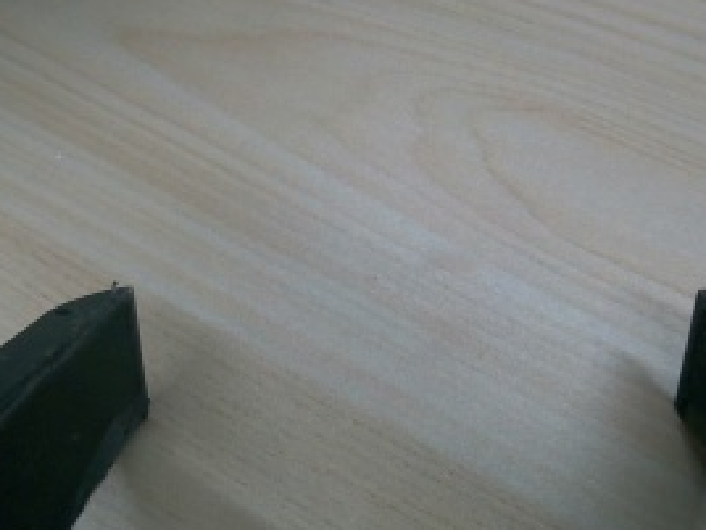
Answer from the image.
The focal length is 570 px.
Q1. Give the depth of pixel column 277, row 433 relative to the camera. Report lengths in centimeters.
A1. 10 cm

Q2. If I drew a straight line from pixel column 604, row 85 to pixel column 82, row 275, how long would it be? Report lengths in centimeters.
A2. 12 cm

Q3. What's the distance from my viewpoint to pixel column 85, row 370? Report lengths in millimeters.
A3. 69 mm

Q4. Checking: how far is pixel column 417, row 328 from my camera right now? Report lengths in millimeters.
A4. 104 mm

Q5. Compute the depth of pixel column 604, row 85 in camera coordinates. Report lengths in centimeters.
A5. 13 cm

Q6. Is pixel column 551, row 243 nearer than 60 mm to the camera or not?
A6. no

